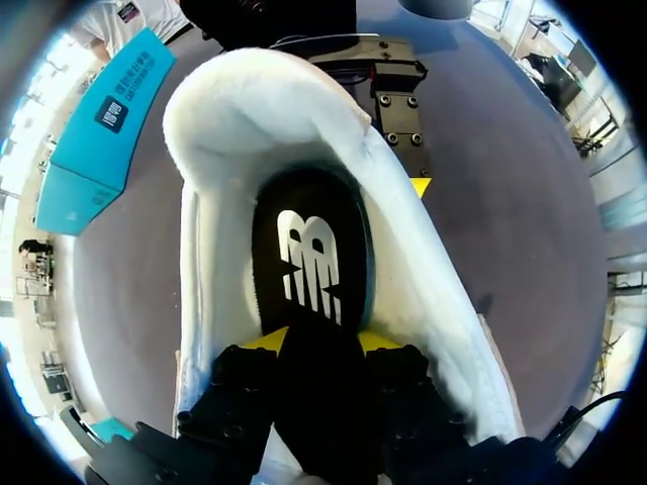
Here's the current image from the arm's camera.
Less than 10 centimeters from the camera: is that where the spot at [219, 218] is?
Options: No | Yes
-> Yes
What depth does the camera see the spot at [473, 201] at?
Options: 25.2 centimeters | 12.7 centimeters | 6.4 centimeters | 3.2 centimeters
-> 12.7 centimeters
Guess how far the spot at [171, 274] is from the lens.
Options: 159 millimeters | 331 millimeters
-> 159 millimeters
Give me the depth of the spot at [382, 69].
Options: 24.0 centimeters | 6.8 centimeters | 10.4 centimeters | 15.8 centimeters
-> 6.8 centimeters
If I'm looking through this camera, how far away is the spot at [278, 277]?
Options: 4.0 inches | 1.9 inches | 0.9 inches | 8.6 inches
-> 4.0 inches
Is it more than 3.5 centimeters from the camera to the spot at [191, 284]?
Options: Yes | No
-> Yes
